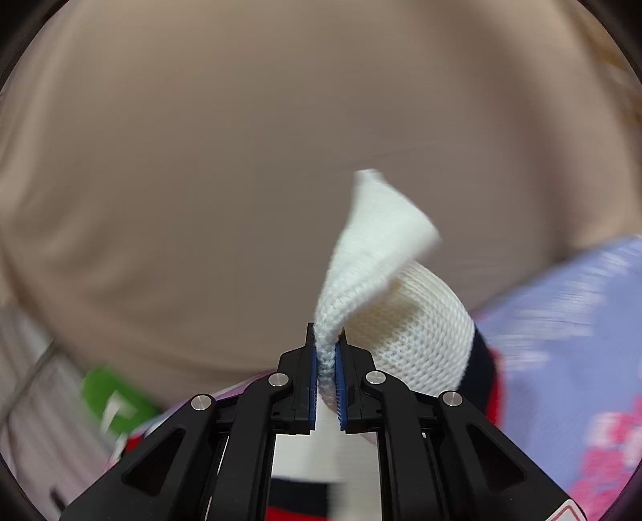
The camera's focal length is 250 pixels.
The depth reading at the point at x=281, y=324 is thirty-one centimetres.
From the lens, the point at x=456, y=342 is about twelve centimetres away.
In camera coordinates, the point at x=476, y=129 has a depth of fifteen centimetres.
